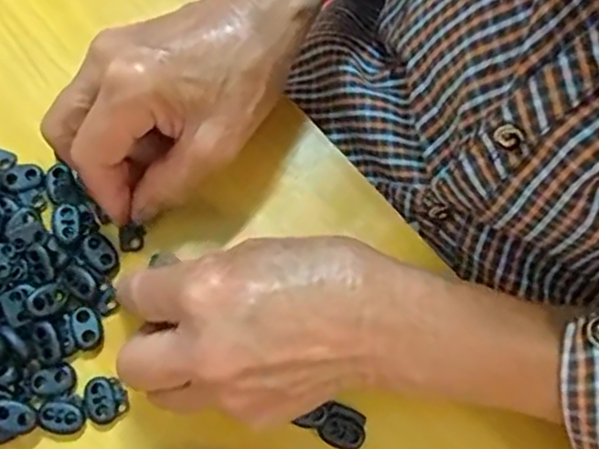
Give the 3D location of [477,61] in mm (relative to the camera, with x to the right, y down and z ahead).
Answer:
(77, -71, 301)

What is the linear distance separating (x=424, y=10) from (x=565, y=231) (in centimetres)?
12.4

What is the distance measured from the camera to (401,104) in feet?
1.213

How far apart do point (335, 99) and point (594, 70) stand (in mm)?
152

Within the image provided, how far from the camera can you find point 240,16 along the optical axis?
29.9 centimetres

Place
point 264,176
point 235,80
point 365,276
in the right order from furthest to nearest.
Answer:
1. point 264,176
2. point 235,80
3. point 365,276

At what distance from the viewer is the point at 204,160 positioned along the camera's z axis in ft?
1.006

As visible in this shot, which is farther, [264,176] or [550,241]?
[264,176]

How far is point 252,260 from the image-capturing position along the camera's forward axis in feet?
0.865

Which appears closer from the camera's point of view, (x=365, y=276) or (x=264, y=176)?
(x=365, y=276)

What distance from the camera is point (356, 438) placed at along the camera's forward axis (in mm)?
316

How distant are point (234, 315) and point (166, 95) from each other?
0.322ft

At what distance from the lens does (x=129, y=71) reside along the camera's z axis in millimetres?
276

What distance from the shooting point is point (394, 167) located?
35.7 centimetres

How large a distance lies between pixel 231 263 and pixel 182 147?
0.073 meters

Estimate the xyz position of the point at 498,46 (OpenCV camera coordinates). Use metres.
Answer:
(0.085, -0.076, 0.296)

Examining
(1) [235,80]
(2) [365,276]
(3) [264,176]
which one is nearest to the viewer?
(2) [365,276]

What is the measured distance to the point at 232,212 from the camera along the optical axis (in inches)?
13.79

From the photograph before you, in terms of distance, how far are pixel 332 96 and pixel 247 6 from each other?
10.2cm

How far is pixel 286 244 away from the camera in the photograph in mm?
271

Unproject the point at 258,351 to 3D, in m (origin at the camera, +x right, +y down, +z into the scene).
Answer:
(-0.016, 0.048, 0.252)

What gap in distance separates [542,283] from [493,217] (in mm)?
55
